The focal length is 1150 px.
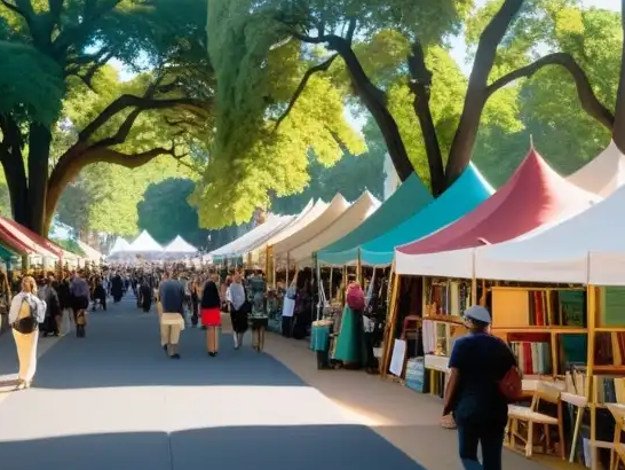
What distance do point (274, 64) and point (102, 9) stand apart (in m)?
12.8

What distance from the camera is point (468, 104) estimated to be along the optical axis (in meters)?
25.2

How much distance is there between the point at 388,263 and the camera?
18.6m

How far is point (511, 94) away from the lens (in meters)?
36.5

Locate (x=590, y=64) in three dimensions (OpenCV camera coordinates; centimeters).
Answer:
(810, -499, 3429)

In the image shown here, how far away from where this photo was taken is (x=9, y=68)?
3309 cm

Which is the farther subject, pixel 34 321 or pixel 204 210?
pixel 204 210

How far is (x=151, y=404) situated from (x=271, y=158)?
1742 cm

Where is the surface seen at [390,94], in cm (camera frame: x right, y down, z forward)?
(210, -378, 3112)

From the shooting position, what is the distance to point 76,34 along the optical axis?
1546 inches

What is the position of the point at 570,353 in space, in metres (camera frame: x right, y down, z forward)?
(3.02, 1.39, 13.89)

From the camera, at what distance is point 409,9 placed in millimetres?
23755

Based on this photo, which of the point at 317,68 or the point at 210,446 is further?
the point at 317,68

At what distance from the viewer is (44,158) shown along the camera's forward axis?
135ft

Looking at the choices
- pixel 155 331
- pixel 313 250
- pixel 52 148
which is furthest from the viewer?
pixel 52 148

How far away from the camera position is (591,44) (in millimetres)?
35034

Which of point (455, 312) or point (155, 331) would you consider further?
point (155, 331)

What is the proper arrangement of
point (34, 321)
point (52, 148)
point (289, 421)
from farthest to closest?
point (52, 148)
point (34, 321)
point (289, 421)

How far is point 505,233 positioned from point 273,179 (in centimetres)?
2008

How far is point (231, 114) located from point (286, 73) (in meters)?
1.83

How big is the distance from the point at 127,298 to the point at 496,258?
56550mm

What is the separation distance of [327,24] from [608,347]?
47.7 feet

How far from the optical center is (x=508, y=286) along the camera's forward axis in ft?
52.0
